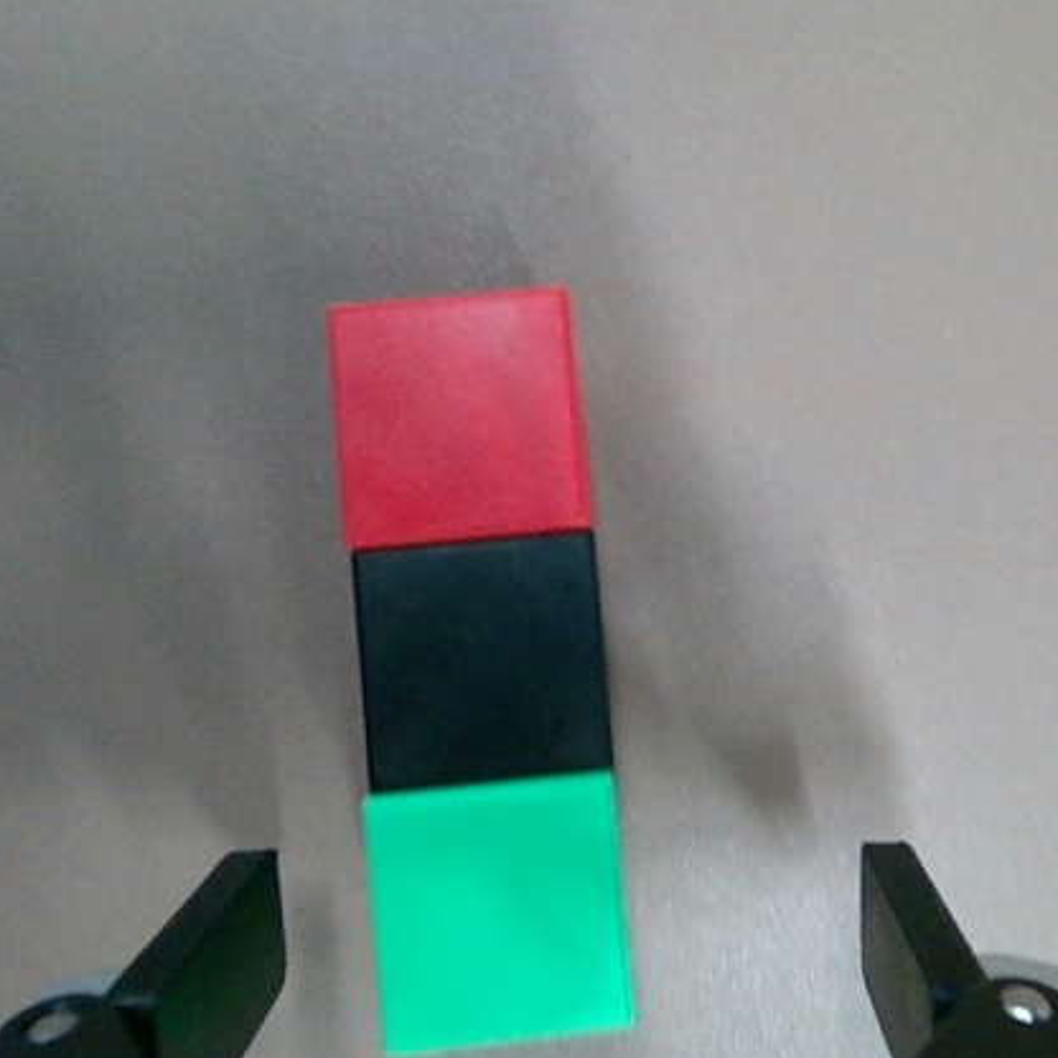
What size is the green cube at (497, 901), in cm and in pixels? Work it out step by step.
Actual span ≈ 3.3 cm
Edge pixels: (486, 784), (510, 1040)
Span in pixels = √((510 - 486)² + (1040 - 784)²) = 257 px
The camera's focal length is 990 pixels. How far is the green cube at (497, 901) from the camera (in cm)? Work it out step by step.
Distance from the camera = focal length · actual span / span in pixels = 990 · 3.3 / 257 = 12.7 cm
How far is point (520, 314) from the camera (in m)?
0.13
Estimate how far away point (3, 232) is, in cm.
16.9
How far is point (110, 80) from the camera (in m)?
0.17
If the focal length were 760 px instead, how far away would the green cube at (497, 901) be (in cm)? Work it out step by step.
Distance from the camera = focal length · actual span / span in pixels = 760 · 3.3 / 257 = 9.8 cm
